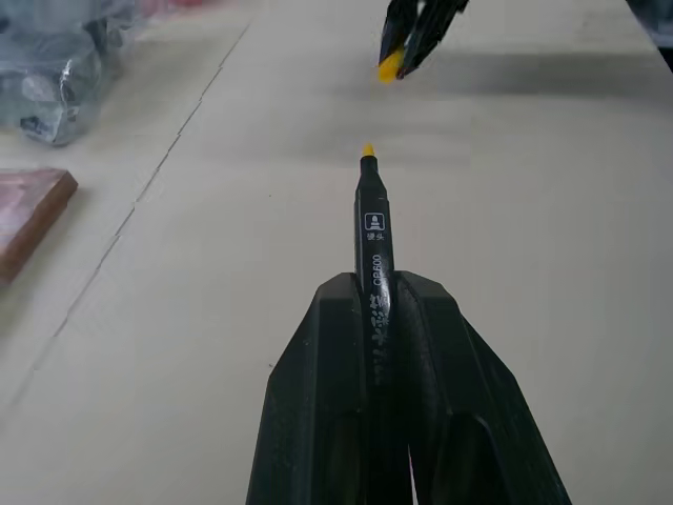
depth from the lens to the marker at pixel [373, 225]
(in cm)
10.1
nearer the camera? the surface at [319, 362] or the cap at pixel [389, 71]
surface at [319, 362]
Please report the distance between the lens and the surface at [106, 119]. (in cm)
35.8
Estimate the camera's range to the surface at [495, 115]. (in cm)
30.7
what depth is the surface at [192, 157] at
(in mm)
314
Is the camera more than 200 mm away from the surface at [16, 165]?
yes
